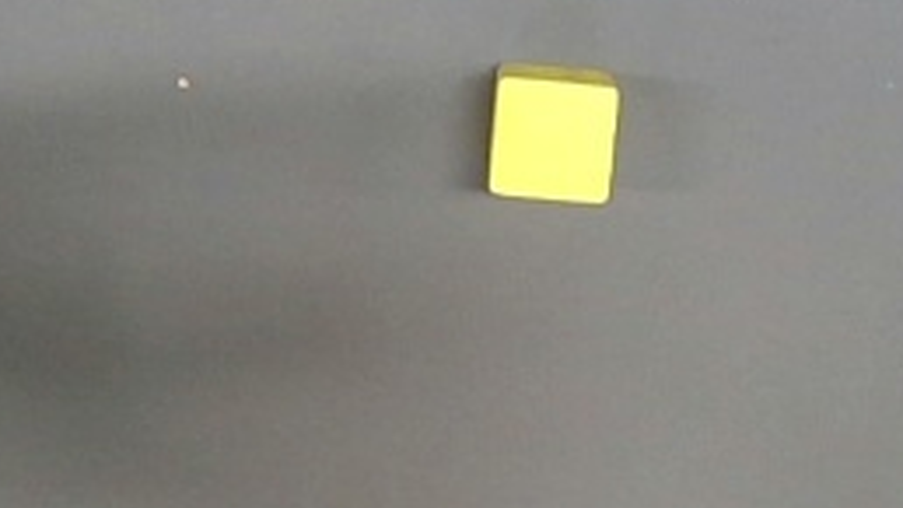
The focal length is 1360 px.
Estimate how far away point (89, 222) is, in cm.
62.1
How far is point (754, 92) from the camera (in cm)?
59.9
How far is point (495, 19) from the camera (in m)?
0.597
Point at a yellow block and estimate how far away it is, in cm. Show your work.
Pixel: (554, 138)
Endpoints: (487, 128), (619, 140)
Span in pixels = sqrt((619 - 487)^2 + (140 - 128)^2) = 133 px
Actual span: about 5.5 cm
Depth = focal length * actual span / span in pixels = 1360 * 5.5 / 133 = 56.2 cm
